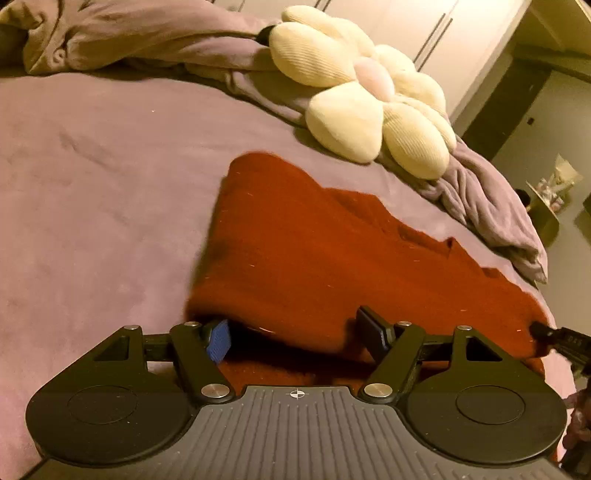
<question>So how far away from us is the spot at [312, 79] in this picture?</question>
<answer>457 millimeters</answer>
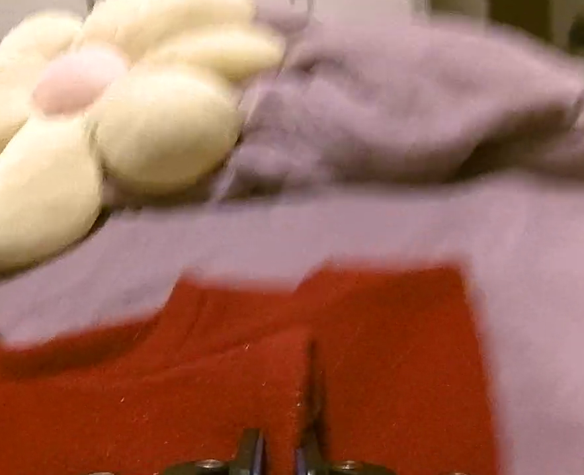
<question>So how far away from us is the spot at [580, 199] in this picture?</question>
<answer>372 millimeters</answer>
